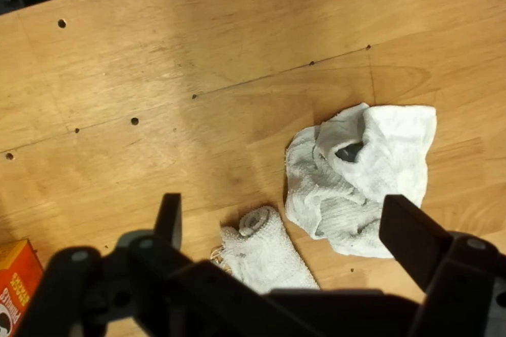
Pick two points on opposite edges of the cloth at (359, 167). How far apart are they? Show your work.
Physical size ≈ 18.3 cm
Edge pixels: (356, 255), (362, 103)
Apparent size = √((362 - 356)² + (255 - 103)²) = 152 px
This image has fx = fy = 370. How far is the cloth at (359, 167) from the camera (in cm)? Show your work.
Distance from the camera = focal length × physical size / apparent size = 370 × 18.3 / 152 = 44.5 cm
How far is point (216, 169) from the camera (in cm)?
47.5
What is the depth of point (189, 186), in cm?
48.1
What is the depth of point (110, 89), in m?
0.433
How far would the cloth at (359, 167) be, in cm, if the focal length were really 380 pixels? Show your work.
Distance from the camera = focal length × physical size / apparent size = 380 × 18.3 / 152 = 45.8 cm
